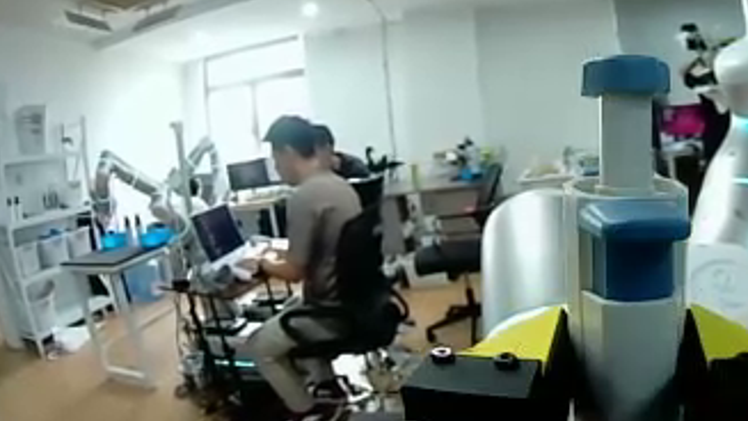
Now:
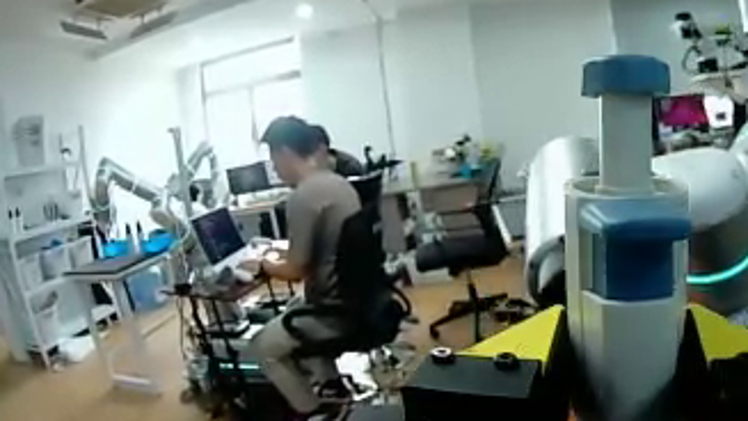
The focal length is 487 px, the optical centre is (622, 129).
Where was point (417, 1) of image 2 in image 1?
[423, 2]
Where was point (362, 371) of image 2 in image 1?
[358, 373]
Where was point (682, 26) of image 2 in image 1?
[688, 37]
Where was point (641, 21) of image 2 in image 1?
[646, 29]
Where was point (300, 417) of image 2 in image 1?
[295, 417]
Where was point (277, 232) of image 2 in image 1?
[276, 230]
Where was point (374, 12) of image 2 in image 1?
[379, 12]
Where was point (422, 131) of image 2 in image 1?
[423, 133]
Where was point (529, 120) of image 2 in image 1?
[531, 126]
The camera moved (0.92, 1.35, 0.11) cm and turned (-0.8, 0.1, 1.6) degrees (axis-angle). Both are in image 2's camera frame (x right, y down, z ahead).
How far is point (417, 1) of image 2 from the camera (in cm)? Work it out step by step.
In image 1: (423, 2)
Lens distortion: too large to triangulate
Depth by eye ≈ 457.4 cm
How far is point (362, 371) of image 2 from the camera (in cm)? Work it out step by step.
In image 1: (358, 373)
Lens distortion: too large to triangulate
Depth by eye ≈ 200.8 cm
